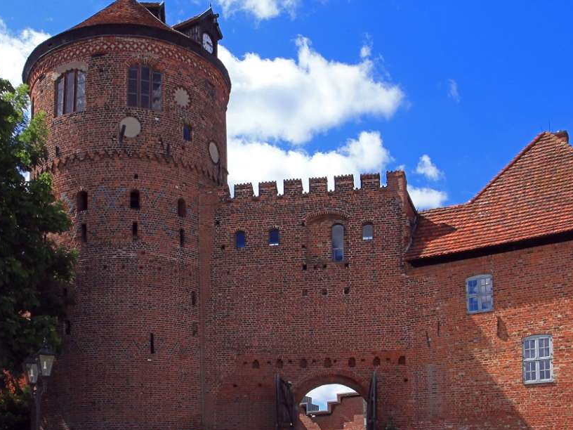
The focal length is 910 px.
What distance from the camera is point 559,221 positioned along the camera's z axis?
2811cm

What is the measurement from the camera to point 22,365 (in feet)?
75.8

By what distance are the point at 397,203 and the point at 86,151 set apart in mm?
11115

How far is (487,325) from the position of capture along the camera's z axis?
29019 millimetres

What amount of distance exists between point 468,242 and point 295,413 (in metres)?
8.30

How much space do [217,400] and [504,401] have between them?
9831 mm

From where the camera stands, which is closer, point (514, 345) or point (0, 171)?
point (0, 171)

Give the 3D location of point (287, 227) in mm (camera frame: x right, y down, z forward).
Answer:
(38, 441, 32436)

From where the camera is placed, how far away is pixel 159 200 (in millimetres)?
31893

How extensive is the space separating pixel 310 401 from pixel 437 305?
30.9 metres

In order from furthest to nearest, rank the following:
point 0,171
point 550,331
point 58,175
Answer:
point 58,175
point 550,331
point 0,171

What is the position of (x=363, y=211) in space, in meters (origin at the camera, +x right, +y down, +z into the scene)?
(2.71, -0.11, 31.93)

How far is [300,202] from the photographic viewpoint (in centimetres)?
3251

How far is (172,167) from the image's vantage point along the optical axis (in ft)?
107

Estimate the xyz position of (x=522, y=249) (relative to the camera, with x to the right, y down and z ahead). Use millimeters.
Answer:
(7487, 1080, 28711)

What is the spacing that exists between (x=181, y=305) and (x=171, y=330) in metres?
0.99

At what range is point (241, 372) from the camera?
3163 cm

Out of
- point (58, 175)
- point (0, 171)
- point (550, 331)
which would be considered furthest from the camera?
point (58, 175)

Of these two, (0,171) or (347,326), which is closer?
(0,171)

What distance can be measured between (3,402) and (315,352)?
34.6 feet

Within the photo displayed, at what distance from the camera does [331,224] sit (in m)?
32.3

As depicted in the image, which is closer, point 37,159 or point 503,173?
point 37,159

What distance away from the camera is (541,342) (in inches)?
1099
